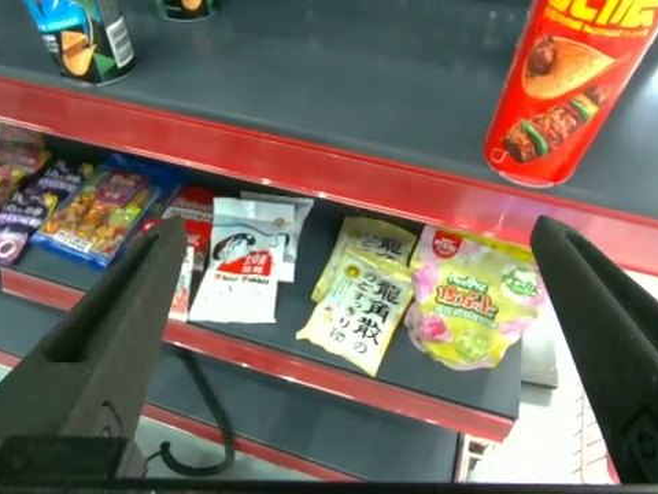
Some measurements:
The red can at x=570, y=83 appears at a camera distance of 26 centimeters.
The distance of the spot at pixel x=481, y=114 from the red can at x=570, y=83 is about 11 centimeters.
Relative to the camera, the spot at pixel x=167, y=96 is deeper than the spot at pixel x=542, y=124 by 9 centimeters.
The z-distance from the camera to the spot at pixel x=455, y=294 is 60 centimeters.
Of the two, the spot at pixel x=495, y=121 and the spot at pixel x=272, y=249, the farther is the spot at pixel x=272, y=249.
Measured from the camera, the closer of the spot at pixel x=481, y=114 and the spot at pixel x=533, y=302 is the spot at pixel x=481, y=114.
